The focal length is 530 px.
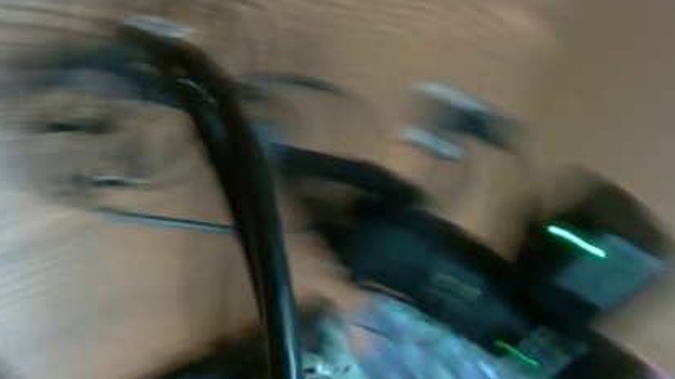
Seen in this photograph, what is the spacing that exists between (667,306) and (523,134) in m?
0.323

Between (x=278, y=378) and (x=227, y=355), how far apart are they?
0.485m

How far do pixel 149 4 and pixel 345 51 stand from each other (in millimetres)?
214

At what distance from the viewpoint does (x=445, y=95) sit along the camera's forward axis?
0.698 meters

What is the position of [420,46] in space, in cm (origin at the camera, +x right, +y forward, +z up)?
(9.1, 60.8, 15.8)

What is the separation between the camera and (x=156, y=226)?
1.399ft

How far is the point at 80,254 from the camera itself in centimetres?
38.2

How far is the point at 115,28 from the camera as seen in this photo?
33.6 cm

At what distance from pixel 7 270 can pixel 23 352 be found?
77mm

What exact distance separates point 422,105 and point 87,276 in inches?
17.19

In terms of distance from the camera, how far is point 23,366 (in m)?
0.381

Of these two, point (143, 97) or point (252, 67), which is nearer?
point (143, 97)

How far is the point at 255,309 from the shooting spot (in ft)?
1.885

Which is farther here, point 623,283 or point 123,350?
point 123,350

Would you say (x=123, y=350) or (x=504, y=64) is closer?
(x=123, y=350)

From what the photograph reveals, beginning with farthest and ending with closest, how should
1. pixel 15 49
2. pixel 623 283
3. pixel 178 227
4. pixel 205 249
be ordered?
pixel 205 249
pixel 178 227
pixel 15 49
pixel 623 283

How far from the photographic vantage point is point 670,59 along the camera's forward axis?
745 millimetres

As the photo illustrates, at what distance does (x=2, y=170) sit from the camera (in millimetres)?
316

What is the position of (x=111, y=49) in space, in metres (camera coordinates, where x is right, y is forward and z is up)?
(-0.147, 0.340, 0.091)

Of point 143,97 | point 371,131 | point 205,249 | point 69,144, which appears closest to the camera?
point 69,144

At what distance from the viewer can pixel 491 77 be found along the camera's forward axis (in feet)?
2.551

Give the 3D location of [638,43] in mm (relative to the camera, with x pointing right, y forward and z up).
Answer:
(408, 764, 199)

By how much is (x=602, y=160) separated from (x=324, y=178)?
2.099 feet
